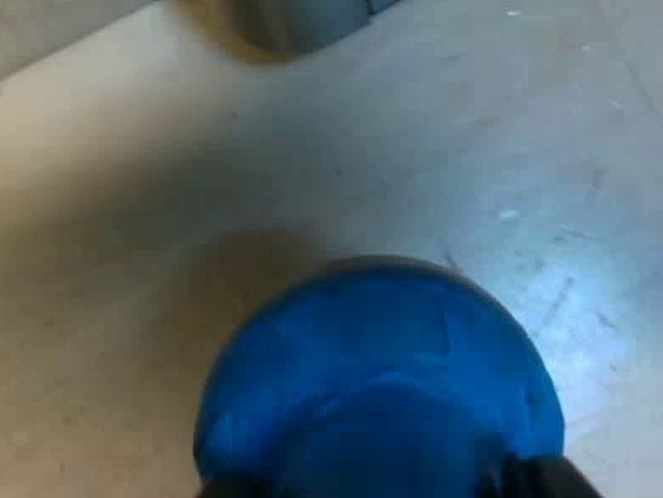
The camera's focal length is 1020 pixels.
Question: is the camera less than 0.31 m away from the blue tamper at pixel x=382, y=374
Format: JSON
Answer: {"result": true}

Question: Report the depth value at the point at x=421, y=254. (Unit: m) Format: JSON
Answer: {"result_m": 0.208}

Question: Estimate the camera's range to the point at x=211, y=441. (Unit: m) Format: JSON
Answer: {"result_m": 0.131}

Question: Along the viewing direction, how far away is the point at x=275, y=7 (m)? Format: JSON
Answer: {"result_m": 0.179}

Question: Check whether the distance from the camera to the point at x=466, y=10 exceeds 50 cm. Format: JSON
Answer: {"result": false}

